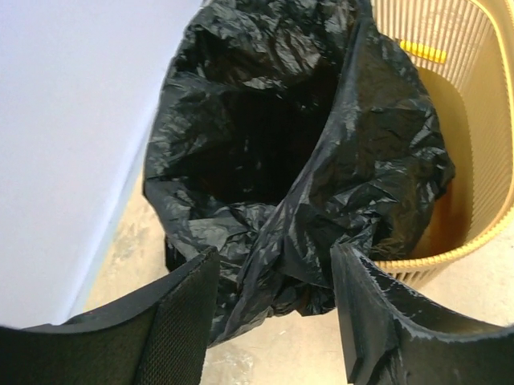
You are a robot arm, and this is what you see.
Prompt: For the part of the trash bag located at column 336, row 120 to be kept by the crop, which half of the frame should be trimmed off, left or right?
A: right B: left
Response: B

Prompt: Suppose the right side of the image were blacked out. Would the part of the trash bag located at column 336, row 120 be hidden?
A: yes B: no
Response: A

